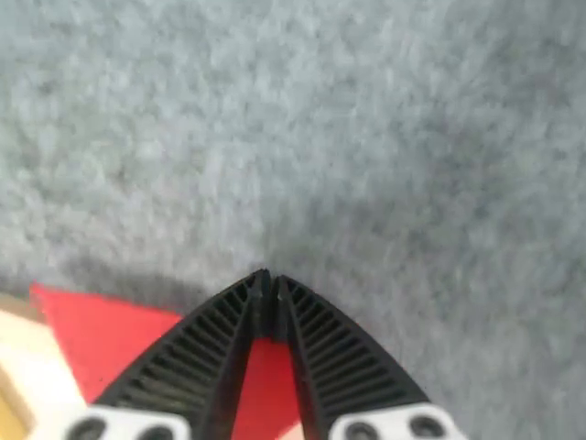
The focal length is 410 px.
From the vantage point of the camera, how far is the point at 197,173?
115 mm

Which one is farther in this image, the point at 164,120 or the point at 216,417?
the point at 164,120

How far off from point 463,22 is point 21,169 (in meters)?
0.12

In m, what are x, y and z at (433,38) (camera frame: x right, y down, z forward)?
(0.037, -0.045, 0.108)

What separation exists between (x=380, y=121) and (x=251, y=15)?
0.04 metres

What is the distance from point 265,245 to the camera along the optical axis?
0.389 ft

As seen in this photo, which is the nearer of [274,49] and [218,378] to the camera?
[218,378]

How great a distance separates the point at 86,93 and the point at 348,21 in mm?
71

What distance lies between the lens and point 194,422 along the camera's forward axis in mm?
76

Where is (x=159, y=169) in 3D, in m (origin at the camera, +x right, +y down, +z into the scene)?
(-0.035, -0.013, 0.115)

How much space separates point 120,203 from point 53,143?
0.93 inches

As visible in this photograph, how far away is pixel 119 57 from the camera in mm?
109

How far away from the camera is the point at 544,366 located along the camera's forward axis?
0.13 meters

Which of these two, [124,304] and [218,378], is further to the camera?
[124,304]

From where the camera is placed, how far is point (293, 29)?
107 millimetres

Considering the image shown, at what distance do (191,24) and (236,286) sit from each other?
0.07m

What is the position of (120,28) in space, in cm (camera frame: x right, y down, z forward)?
(-4.3, -4.8, 10.8)

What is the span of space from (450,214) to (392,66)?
0.04 m

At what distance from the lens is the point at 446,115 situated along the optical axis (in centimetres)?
11.1

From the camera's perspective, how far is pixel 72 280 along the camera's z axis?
12.1cm

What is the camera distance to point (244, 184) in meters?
0.12
